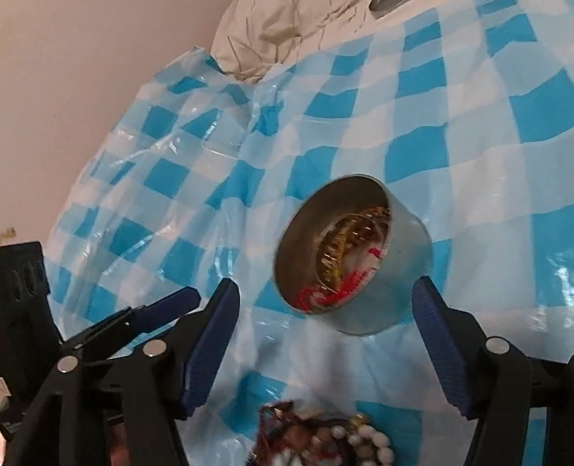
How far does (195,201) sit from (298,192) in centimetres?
20.3

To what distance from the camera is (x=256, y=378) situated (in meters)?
0.228

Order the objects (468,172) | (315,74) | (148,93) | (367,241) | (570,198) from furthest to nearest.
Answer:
(148,93)
(315,74)
(367,241)
(468,172)
(570,198)

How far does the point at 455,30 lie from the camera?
0.285 metres

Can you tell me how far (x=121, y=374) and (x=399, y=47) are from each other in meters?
0.437

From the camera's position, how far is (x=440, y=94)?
0.251 metres

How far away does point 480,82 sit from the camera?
0.704ft

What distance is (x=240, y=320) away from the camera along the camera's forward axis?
0.945 ft

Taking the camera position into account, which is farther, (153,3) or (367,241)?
(153,3)

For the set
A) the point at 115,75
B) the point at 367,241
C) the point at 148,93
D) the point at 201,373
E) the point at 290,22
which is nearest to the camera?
the point at 201,373

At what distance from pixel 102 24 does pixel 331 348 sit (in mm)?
1006

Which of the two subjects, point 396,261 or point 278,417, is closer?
point 396,261

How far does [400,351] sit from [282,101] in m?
0.352

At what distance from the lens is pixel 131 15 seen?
2.396 ft

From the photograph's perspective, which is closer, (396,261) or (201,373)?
(201,373)

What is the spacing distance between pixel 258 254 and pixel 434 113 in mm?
209

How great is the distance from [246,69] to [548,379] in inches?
30.04

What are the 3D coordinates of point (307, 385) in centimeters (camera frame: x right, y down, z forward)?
(1.1, 10.5, 20.4)

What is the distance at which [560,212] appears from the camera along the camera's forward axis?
0.403 feet

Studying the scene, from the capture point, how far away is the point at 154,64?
80.1 centimetres

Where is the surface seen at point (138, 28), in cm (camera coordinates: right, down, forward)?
(-47.4, -59.9, 75.4)

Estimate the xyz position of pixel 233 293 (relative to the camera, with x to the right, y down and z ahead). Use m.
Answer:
(-0.020, 0.022, 0.116)

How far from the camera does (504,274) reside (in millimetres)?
136
